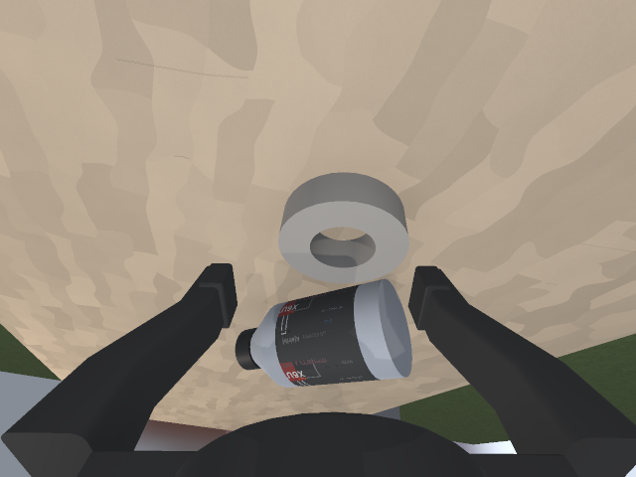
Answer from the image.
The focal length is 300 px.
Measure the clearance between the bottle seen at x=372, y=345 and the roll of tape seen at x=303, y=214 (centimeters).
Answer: 1.1 cm
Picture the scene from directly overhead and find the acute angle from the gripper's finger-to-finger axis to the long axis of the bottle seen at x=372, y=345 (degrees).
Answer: 31 degrees
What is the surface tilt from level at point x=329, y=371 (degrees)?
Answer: 23 degrees
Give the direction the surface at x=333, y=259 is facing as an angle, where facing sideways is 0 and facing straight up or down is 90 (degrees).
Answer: 0 degrees
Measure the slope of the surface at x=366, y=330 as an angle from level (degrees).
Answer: 65 degrees
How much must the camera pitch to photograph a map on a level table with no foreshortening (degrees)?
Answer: 50 degrees
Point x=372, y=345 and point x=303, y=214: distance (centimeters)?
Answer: 8.2 cm
